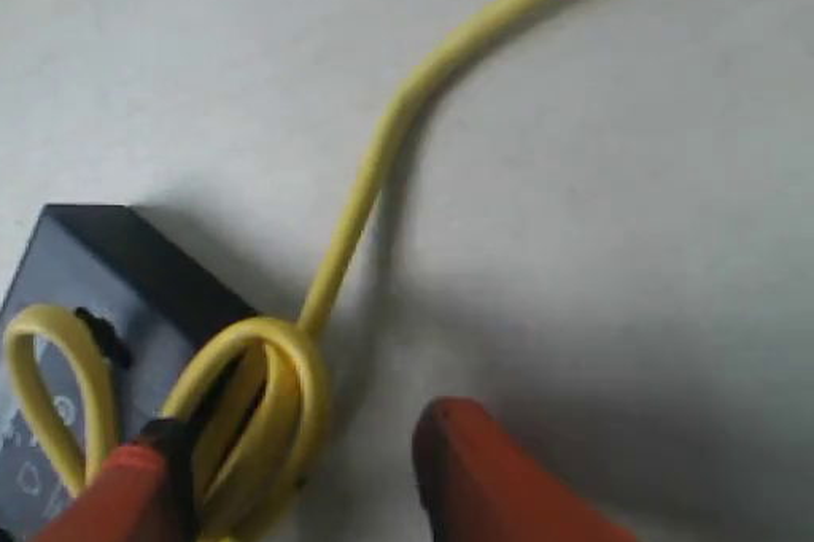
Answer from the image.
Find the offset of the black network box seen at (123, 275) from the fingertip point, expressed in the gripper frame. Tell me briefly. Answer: Head 35mm to the left, 19mm up and 37mm forward.
